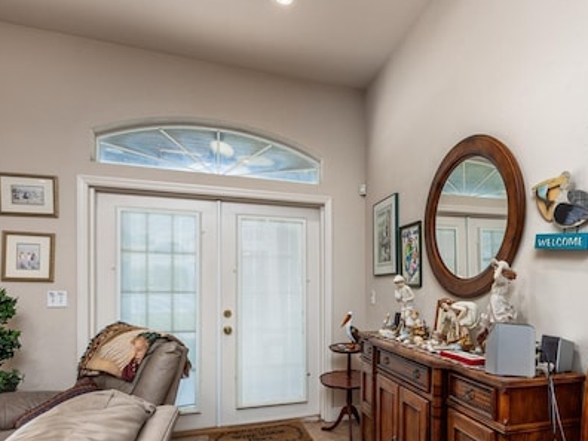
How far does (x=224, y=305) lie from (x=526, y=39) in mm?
2956

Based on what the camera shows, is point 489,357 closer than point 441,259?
Yes

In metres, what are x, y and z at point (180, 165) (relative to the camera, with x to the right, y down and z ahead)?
(-0.94, -0.45, 3.67)

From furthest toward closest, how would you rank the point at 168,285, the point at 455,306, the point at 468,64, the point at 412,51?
the point at 168,285 > the point at 412,51 > the point at 468,64 > the point at 455,306

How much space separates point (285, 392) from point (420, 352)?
2.13 m

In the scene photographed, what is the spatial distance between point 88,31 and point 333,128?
2042 mm

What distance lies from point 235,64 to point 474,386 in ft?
10.7

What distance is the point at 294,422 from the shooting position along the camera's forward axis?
3510mm

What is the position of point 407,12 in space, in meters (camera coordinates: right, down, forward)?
(0.81, -1.43, 2.80)

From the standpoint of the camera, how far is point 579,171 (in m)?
1.41

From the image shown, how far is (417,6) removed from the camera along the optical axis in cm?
273

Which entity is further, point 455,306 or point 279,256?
point 279,256

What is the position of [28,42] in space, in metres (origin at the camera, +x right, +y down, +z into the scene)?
(-1.93, -1.31, 3.48)

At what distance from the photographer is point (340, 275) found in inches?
145

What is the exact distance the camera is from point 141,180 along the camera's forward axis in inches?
138

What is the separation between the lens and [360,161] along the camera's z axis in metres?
3.88

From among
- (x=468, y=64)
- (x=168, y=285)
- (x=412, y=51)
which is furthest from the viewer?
(x=168, y=285)

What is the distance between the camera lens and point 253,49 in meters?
3.44

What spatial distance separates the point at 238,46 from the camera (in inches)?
134

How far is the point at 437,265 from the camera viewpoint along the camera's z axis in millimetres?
2355

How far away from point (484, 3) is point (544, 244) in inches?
55.5

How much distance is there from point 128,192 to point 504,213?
9.69 ft

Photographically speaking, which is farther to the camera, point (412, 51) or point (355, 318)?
point (355, 318)
